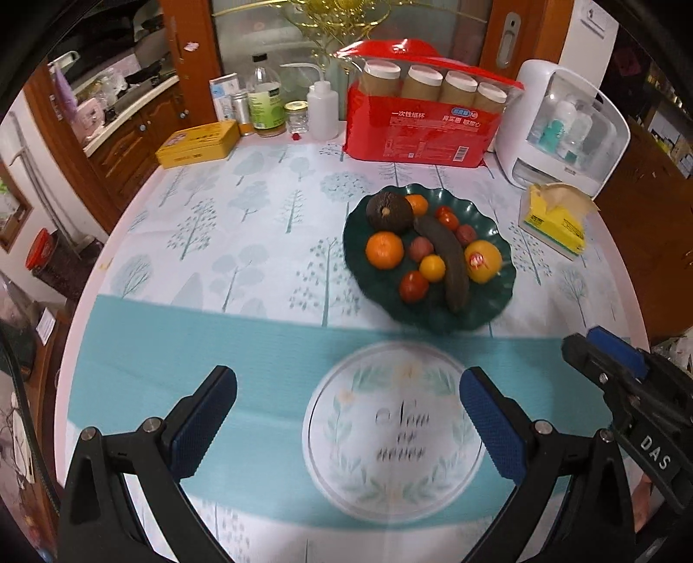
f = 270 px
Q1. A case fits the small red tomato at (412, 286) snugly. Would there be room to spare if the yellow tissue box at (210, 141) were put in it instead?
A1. No

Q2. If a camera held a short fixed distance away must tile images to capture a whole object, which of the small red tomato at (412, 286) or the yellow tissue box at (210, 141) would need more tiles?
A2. The yellow tissue box

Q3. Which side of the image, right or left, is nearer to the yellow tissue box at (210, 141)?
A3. Left

